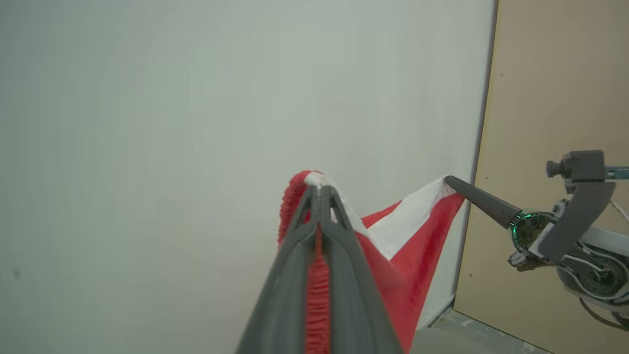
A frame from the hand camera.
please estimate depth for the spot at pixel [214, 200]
Depth: 343 mm.
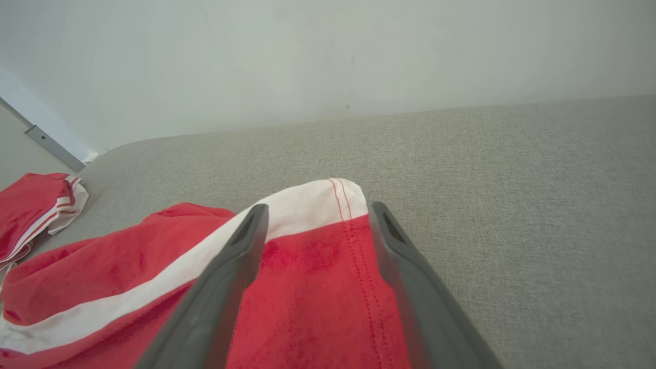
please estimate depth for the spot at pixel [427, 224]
Depth: 164 mm.
